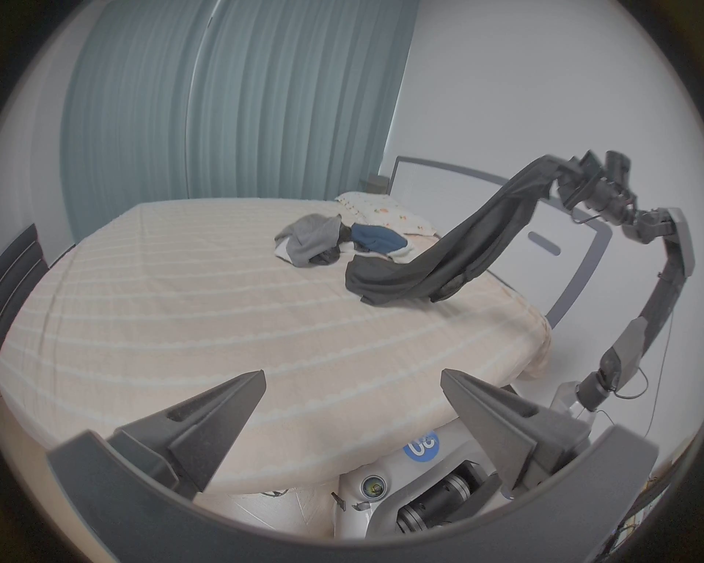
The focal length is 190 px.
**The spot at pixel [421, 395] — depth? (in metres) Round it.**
Close to 0.29 metres.

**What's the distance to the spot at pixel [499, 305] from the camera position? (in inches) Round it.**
23 inches, roughly.

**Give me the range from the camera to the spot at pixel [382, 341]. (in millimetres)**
386 millimetres or so.

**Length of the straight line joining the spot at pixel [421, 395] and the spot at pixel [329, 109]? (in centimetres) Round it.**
Estimated: 187 centimetres.

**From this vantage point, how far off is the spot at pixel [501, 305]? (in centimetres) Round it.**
Somewhere near 60 centimetres.

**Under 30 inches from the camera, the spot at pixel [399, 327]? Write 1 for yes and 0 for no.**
1

